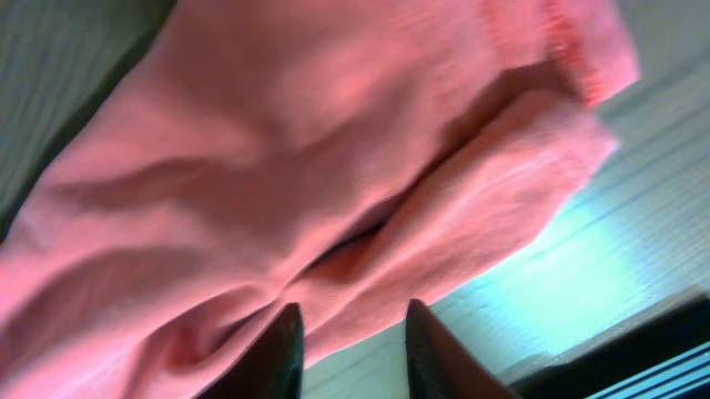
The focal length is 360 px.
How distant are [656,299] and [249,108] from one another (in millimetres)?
250

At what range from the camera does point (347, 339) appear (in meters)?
0.18

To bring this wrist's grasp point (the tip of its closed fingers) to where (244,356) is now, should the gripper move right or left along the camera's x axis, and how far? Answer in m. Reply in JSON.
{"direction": "left", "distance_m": 0.020}

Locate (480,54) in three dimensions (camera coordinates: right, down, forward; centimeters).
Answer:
(4.1, -4.5, 11.3)

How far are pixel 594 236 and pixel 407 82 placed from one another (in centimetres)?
12.7

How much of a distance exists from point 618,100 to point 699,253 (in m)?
0.12

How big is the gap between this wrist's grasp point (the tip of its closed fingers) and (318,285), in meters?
0.06

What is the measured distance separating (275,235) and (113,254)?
6.2 cm

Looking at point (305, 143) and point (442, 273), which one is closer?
point (305, 143)

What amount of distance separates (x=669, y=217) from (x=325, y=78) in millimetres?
177

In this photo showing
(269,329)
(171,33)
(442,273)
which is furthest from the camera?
(442,273)

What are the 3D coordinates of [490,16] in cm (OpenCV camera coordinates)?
(4.1, -5.4, 10.6)

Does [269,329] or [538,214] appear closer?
[269,329]

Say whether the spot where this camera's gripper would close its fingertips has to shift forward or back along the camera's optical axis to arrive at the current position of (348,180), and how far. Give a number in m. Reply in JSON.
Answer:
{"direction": "forward", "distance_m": 0.034}

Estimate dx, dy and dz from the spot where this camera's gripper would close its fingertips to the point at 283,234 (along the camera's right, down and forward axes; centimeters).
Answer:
(-2.6, -2.1, 4.2)

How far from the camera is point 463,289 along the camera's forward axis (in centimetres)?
18.4

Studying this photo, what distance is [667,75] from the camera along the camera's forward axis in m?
0.13

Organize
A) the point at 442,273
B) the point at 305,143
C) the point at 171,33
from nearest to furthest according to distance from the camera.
the point at 171,33, the point at 305,143, the point at 442,273

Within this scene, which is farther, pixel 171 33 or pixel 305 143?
pixel 305 143

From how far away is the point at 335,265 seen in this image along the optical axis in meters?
0.15

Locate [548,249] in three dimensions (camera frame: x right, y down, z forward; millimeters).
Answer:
(96, 25, 174)

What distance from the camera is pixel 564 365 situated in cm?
24.5

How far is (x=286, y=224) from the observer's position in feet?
0.44

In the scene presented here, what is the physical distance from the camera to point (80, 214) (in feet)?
0.41

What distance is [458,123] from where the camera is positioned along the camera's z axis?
0.12 meters

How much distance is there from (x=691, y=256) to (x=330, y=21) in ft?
0.73

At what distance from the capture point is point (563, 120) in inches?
4.61
